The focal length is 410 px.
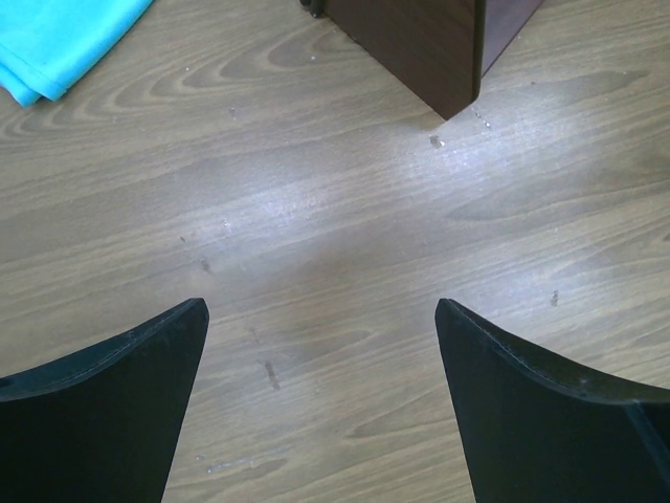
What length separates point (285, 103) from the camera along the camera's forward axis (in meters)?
0.298

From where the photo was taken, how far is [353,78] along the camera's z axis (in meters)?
0.301

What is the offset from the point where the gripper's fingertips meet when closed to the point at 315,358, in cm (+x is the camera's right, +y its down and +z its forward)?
(-1.0, 5.8, 15.8)

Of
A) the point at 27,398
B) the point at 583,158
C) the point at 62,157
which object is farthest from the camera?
the point at 583,158

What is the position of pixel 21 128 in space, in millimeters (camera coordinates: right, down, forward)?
(-224, -90, 286)

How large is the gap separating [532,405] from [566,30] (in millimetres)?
337

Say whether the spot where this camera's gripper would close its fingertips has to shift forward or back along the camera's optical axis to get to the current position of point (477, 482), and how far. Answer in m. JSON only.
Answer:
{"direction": "back", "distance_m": 0.040}

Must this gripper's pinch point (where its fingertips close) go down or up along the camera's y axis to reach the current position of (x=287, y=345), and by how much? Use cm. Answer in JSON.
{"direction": "down", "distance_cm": 4.7}

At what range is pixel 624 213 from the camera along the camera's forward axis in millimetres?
320

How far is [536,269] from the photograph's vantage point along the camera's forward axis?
31.6 centimetres

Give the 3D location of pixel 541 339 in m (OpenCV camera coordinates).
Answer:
(0.160, 0.064, 0.319)

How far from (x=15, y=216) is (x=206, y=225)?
13.5 cm

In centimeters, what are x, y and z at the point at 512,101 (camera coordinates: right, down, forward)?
(13.3, -11.8, 31.0)

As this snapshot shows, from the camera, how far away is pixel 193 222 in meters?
0.297

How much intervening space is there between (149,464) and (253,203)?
0.708 feet

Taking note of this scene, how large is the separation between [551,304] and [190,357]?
0.283m

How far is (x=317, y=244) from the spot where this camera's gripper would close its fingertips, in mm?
157

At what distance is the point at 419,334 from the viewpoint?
312mm

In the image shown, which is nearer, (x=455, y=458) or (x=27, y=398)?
(x=27, y=398)

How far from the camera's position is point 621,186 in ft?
1.045

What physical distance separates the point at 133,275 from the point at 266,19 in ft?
0.685

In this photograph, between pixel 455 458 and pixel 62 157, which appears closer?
pixel 62 157

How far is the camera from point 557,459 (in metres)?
0.069

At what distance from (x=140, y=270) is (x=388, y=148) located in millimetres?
203

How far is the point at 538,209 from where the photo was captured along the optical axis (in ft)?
1.031

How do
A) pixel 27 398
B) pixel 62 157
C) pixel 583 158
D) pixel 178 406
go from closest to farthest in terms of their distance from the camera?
pixel 27 398 < pixel 178 406 < pixel 62 157 < pixel 583 158

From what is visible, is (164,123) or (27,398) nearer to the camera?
(27,398)
